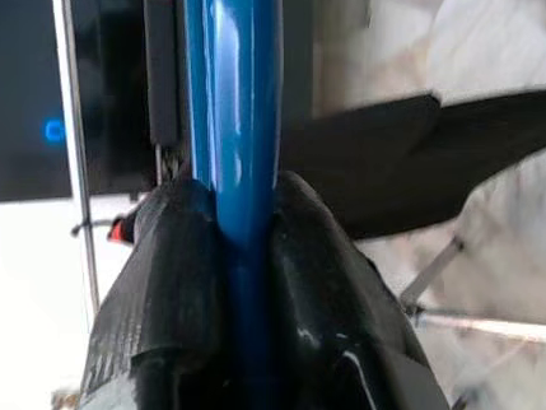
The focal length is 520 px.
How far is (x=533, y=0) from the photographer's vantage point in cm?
99.9

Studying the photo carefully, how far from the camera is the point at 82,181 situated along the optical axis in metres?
0.66

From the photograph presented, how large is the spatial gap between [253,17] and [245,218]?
2.7 centimetres

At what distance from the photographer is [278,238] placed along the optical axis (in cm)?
7.1

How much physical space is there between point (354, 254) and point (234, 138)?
0.074ft

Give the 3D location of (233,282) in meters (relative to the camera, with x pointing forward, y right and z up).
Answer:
(0.069, -0.005, -0.010)

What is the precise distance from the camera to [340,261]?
2.66 inches

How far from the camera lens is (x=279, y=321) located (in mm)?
66

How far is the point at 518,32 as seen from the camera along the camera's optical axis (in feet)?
3.40

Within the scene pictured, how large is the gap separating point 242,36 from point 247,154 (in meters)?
0.02

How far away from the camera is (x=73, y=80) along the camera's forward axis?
0.64 metres

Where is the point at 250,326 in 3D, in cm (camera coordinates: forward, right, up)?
(6.7, -0.3, -1.6)

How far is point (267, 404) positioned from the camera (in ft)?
0.22

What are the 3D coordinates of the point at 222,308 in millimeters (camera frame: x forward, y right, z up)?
(62, -6, -12)

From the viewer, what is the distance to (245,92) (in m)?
0.07
